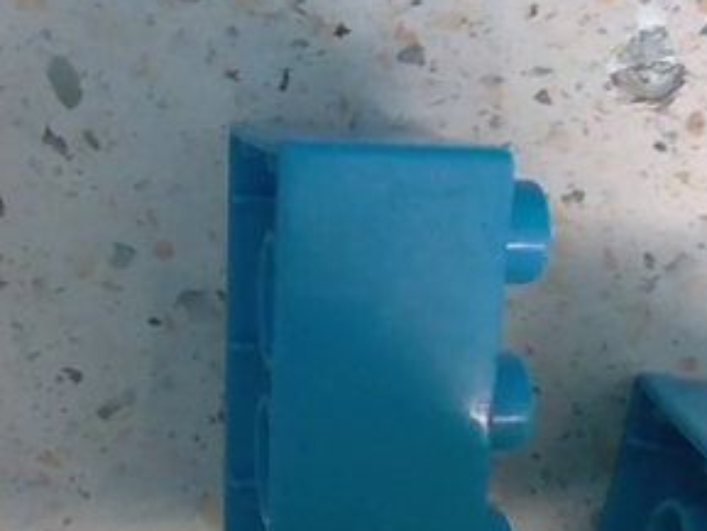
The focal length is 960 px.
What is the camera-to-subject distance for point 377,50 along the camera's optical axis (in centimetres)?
10.5

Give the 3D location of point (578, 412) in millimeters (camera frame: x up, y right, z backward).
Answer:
(-17, 26, -111)

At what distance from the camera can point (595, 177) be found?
0.349ft

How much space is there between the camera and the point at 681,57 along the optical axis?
4.10 inches

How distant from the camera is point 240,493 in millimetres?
101

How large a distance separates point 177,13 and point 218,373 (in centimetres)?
4.0

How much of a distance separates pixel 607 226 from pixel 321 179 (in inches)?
1.87

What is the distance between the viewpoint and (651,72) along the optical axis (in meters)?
0.105

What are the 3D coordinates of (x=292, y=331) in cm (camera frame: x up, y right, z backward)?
(-0.5, -0.5, -7.4)

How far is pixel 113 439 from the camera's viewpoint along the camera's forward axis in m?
0.112

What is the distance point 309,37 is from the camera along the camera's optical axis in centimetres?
10.4

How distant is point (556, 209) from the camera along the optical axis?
0.352ft

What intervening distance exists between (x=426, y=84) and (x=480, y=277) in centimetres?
3.6

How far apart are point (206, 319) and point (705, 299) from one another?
0.188ft

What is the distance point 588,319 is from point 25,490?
7.0 centimetres

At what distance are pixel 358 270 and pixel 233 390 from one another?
0.109 feet

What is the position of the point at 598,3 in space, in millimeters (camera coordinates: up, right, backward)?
(28, 26, -103)

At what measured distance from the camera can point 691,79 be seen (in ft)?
0.343
